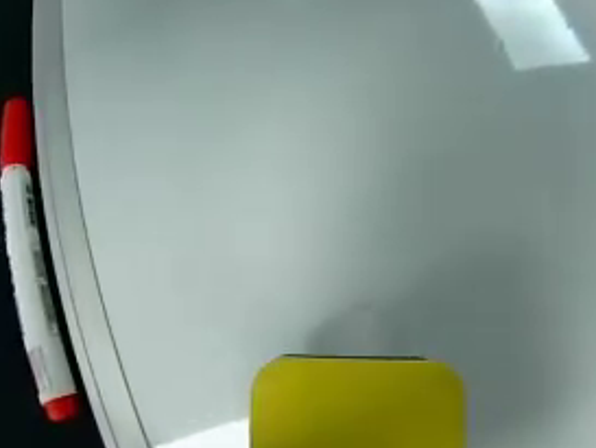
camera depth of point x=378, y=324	15 centimetres
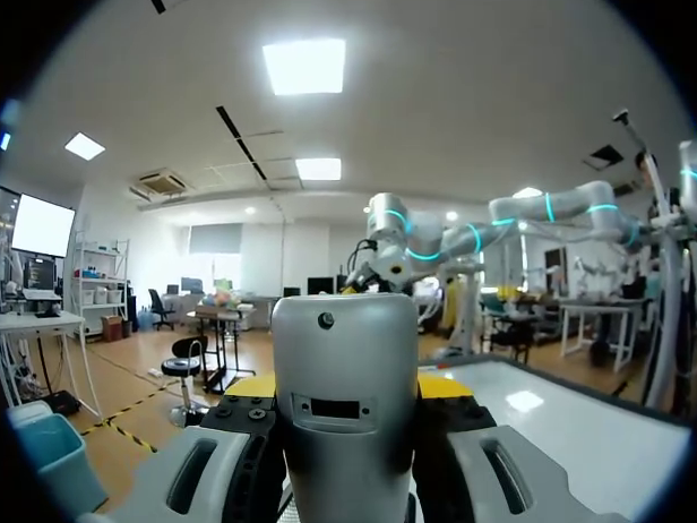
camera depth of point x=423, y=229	63 centimetres
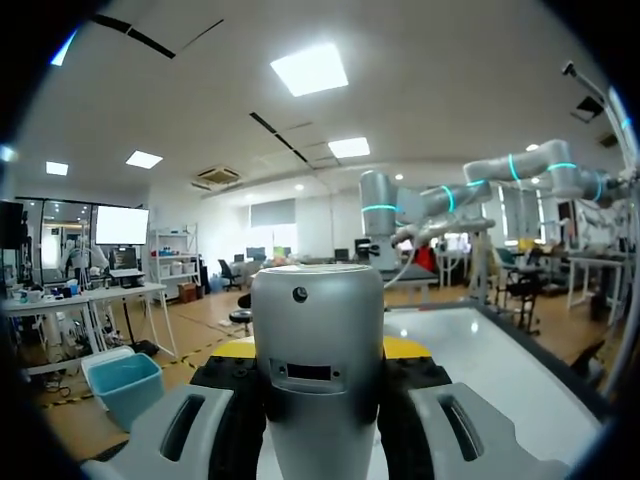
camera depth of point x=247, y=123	226 centimetres
